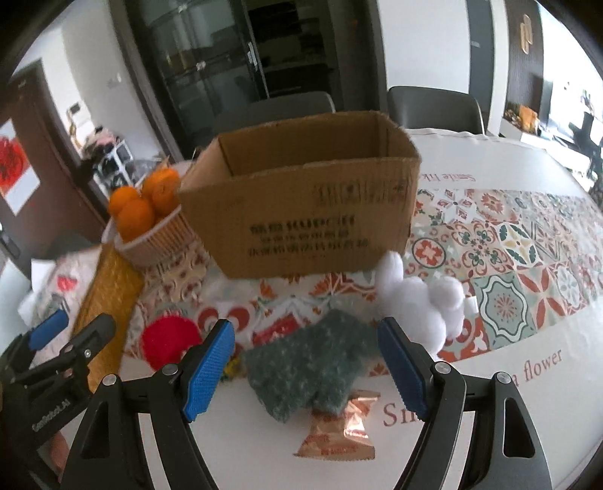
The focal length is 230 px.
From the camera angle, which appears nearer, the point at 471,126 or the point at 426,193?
the point at 426,193

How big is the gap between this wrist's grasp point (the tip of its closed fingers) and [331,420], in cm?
10.2

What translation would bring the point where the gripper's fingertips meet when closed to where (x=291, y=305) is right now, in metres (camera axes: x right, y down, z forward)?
(-0.017, 0.018, 0.145)

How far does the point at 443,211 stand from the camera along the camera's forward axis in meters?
0.325

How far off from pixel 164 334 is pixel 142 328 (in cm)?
13.6

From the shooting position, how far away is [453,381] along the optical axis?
0.062 metres

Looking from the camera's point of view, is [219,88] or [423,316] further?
[219,88]

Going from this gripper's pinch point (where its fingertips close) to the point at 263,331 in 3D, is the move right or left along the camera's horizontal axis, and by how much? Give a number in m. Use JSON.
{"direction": "left", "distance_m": 0.046}

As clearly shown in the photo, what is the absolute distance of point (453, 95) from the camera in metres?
0.502

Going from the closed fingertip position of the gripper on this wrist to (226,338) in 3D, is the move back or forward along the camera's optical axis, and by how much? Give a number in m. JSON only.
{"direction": "back", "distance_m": 0.021}

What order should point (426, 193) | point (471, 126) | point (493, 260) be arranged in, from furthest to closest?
point (471, 126)
point (426, 193)
point (493, 260)

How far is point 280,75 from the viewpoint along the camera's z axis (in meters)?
2.338

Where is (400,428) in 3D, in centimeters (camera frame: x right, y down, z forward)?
(9.3, 16.4, 16.8)

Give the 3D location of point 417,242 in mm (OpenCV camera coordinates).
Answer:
(156, -23, 297)

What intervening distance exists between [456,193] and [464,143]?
27.7 centimetres

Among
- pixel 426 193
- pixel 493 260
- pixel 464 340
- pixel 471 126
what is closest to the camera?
pixel 464 340

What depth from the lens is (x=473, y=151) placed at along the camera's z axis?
43.4 centimetres

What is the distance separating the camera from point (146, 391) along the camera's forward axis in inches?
2.47

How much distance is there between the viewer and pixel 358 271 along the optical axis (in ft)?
0.927

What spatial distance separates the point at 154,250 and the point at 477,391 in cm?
42.7

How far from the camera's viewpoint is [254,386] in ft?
0.621

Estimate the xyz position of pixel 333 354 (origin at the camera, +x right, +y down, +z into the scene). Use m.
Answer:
(0.025, 0.084, 0.194)

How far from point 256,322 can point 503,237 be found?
39.3cm

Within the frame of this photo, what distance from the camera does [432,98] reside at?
0.521 meters

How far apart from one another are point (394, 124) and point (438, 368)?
246 millimetres

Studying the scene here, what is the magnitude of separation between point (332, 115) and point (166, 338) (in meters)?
0.328
